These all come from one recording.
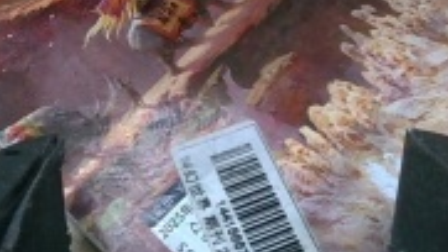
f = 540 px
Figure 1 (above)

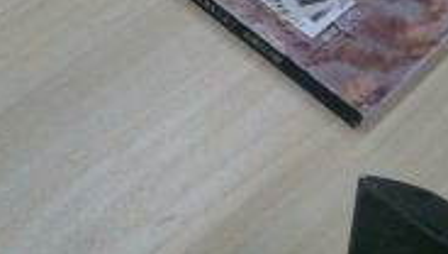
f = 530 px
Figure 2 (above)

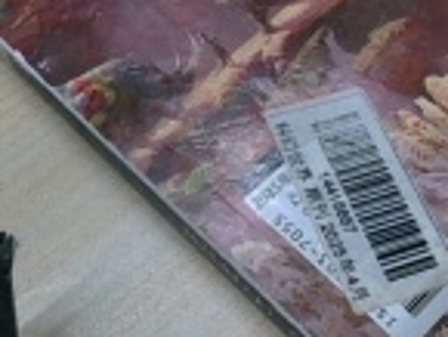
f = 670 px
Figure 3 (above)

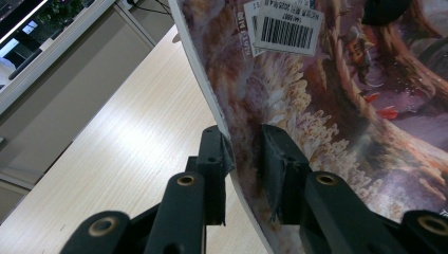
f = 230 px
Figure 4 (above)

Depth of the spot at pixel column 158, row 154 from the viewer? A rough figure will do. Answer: 263 millimeters
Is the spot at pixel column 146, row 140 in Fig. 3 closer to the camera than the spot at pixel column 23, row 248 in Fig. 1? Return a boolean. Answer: False
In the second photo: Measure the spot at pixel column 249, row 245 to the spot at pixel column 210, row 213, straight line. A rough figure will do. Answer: 12 millimeters
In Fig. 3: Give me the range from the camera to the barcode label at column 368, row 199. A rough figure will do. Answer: 114 millimeters
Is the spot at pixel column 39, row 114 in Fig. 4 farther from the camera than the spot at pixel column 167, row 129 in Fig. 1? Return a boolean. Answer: True
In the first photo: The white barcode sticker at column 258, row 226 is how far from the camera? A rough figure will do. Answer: 108 millimeters
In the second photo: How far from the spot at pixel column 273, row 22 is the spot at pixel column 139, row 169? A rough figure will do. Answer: 57 millimeters
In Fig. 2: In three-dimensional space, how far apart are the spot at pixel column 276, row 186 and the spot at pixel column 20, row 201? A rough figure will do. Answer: 64 millimeters
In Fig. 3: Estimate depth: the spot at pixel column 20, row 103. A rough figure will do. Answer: 128 millimeters
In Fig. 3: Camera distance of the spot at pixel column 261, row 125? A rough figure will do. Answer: 121 millimeters
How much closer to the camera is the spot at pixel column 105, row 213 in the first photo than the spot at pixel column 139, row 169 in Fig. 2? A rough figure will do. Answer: 24 millimeters
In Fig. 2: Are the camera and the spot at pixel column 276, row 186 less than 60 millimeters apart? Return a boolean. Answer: False
